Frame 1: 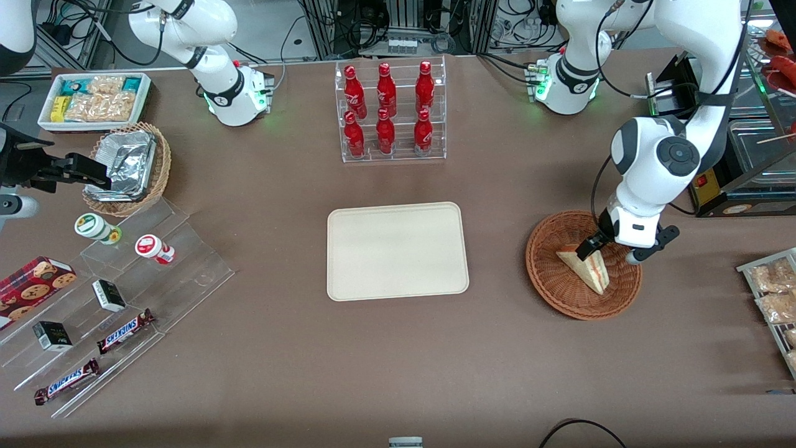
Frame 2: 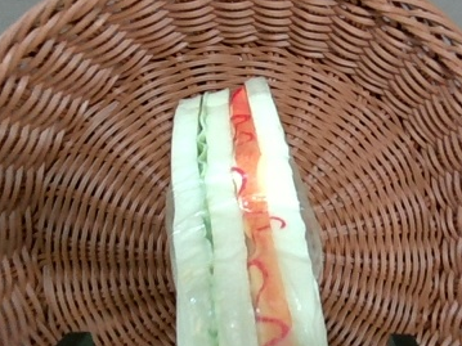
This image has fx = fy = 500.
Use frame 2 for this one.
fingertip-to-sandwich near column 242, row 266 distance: 0.026 m.
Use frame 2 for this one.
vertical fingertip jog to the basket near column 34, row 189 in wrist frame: 0.033 m up.
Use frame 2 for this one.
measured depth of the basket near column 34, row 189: 0.256 m.
